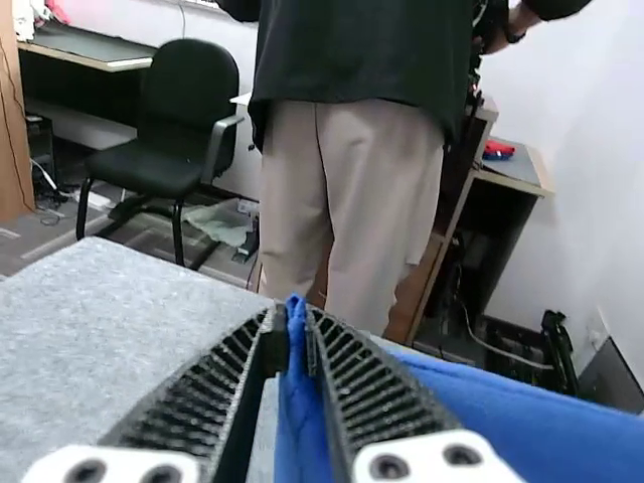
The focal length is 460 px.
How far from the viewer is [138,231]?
6.503 ft

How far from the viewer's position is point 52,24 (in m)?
2.08

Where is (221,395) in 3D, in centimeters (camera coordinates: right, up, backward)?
(-1.7, -3.2, -9.1)

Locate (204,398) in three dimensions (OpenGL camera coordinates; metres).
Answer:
(-0.021, -0.032, -0.090)

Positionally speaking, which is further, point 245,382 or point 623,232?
point 623,232

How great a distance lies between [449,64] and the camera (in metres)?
0.77

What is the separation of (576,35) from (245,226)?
1.40 meters

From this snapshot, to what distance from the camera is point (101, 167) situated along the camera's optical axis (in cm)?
160.9

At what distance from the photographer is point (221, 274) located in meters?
1.76

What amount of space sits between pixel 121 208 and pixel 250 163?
0.61 metres

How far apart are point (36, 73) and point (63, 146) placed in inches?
16.35

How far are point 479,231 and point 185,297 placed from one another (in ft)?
3.93

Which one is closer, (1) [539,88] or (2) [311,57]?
(2) [311,57]

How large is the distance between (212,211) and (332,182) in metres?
1.38

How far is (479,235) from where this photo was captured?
1582 mm

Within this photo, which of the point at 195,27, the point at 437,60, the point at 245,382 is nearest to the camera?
the point at 245,382

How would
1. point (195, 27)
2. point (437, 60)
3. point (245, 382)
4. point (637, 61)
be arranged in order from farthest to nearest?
point (195, 27) > point (637, 61) > point (437, 60) > point (245, 382)

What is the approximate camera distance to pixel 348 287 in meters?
0.95

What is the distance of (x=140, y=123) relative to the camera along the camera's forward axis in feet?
6.14

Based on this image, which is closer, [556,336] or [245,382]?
[245,382]

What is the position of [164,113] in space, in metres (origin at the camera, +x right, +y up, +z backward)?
(-0.583, 0.496, -1.851)

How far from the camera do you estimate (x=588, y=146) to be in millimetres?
1398

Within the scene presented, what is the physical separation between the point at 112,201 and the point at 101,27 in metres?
0.76
